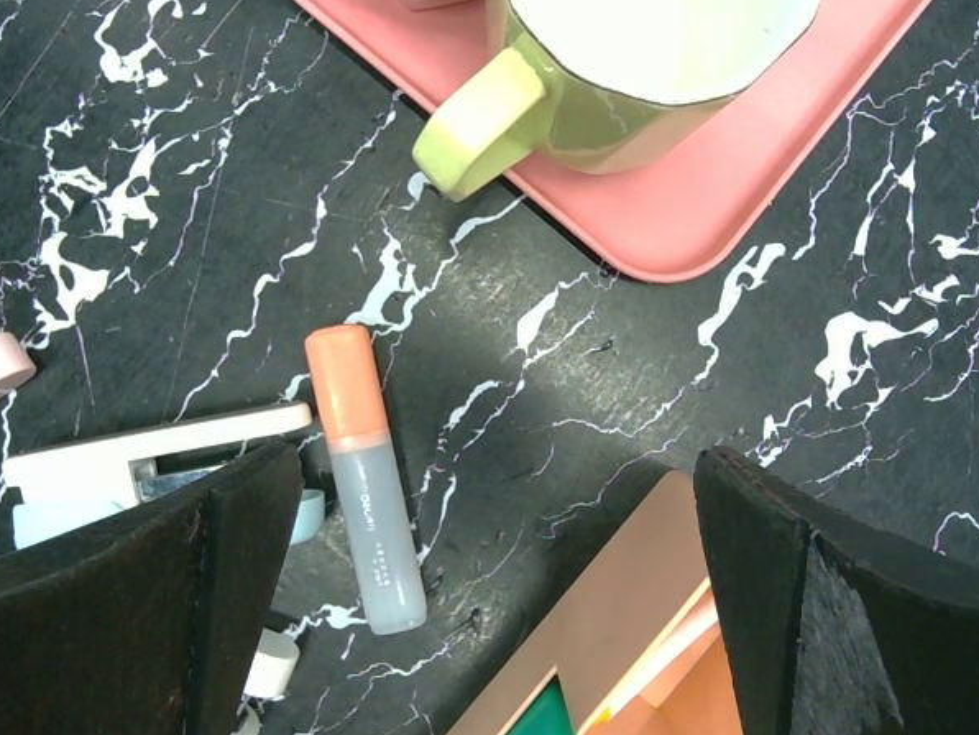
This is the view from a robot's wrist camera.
**Question:** In the camera image, is the pink tray at pixel (x=661, y=216) up or down from the lip-balm tube at pixel (x=337, y=344)?
**Answer:** up

**Question:** Left or right: which way does the pink tray at pixel (x=661, y=216) travel to reach the lip-balm tube at pixel (x=337, y=344) in this shot?
**Answer:** left

**Question:** Which direction in the image should the yellow-green cup at pixel (x=628, y=51) move to be in line with the gripper? Say right or left.
**Answer:** left

**Question:** The yellow-green cup at pixel (x=628, y=51) is where the lip-balm tube at pixel (x=337, y=344) needs to go. Does it have to move closer to the camera or farther from the camera?
**Answer:** closer

**Question:** Picture the gripper moving 10 centimetres forward the way it points: would its fingertips end up past the pink tray at pixel (x=661, y=216)? (Y/N)
**Answer:** N

